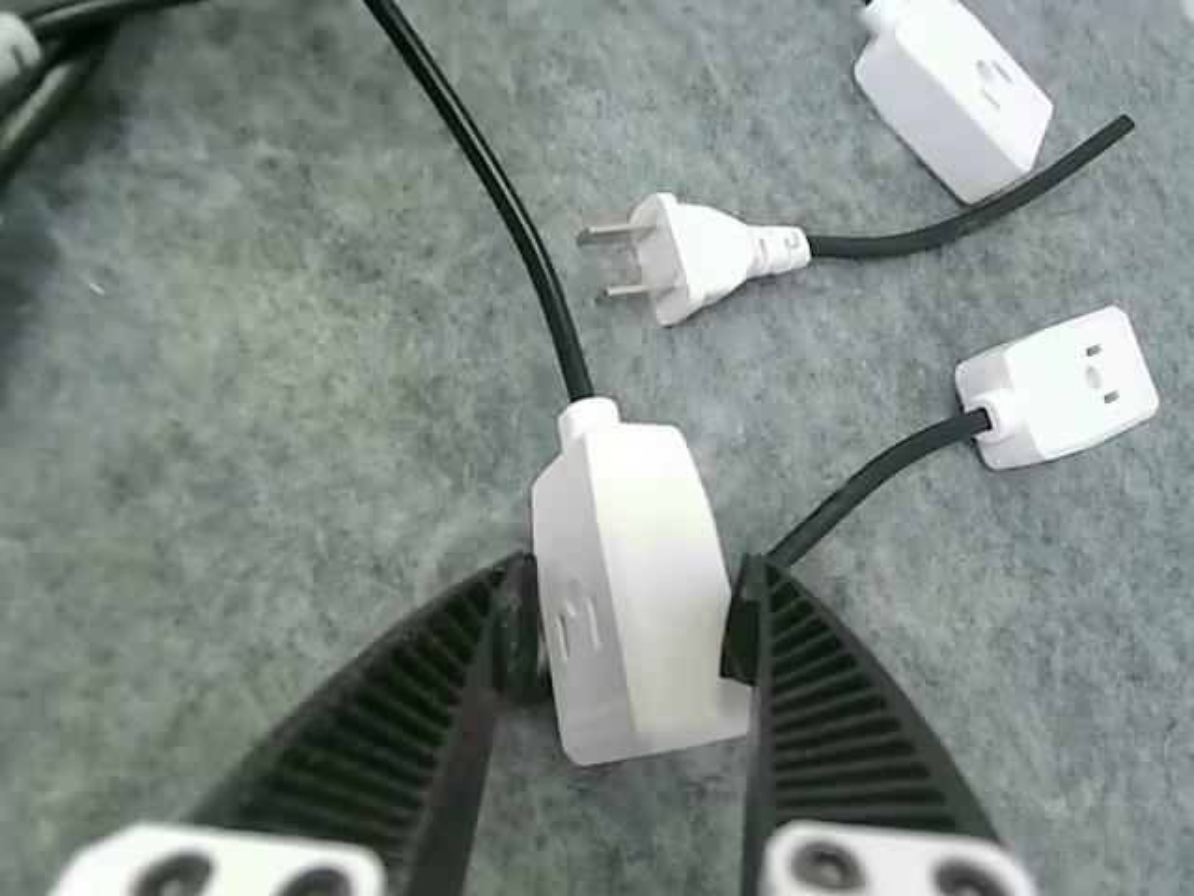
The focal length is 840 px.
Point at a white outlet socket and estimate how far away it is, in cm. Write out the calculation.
Pixel: (624, 493)
Edges: (604, 399), (658, 753)
Size in the image = √((658 − 604)² + (753 − 399)²) = 358 px
Actual size ≈ 5.4 cm
Depth = focal length × actual size / size in the image = 840 × 5.4 / 358 = 12.7 cm
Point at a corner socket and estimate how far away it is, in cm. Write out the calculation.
Pixel: (948, 94)
Edges: (896, 134), (999, 41)
Size in the image = √((999 − 896)² + (134 − 41)²) = 139 px
Actual size ≈ 3.5 cm
Depth = focal length × actual size / size in the image = 840 × 3.5 / 139 = 21.2 cm
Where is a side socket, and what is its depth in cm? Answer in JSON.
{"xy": [1062, 389], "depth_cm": 19.7}
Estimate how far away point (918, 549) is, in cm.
18.9
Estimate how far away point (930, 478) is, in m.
0.197
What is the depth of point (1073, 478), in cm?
22.3
